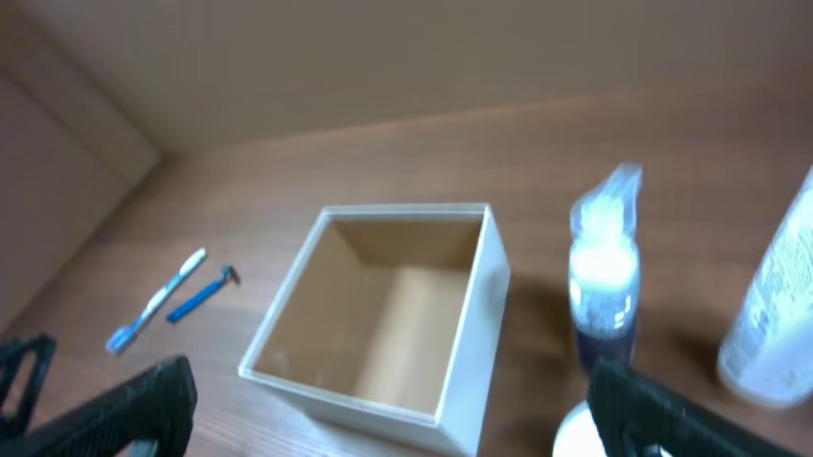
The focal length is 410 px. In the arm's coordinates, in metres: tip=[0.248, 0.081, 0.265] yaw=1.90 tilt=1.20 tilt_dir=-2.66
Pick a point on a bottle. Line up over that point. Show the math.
Bottle: pixel (605, 259)
Where the gripper would land: below the image
Gap right in the image ≈ 0.079 m
Gap up in the image ≈ 0.120 m
Image right, in the arm's axes = (cos(yaw), sin(yaw)) = (cos(1.90), sin(1.90)) = (-0.323, 0.946)
Image up, in the arm's axes = (-sin(yaw), cos(yaw)) = (-0.946, -0.323)
Move = gap right × image right + gap up × image up = 0.079 × (-0.323, 0.946) + 0.120 × (-0.946, -0.323) = (-0.139, 0.036) m
Goal = tip + move = (0.248, 0.081) + (-0.139, 0.036) = (0.109, 0.117) m
Length of the move = √((-0.139)² + 0.036²) = 0.144 m
Lined up to begin with (within 0.02 m)? 0.144 ≥ 0.02, so no
